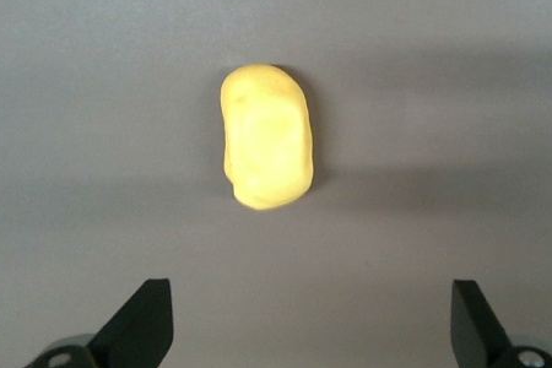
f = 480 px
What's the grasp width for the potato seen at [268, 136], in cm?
It's about 5.0 cm across.
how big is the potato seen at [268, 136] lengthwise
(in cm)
I'd say 8.6 cm.
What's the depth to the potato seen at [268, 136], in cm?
Depth: 27.0 cm.
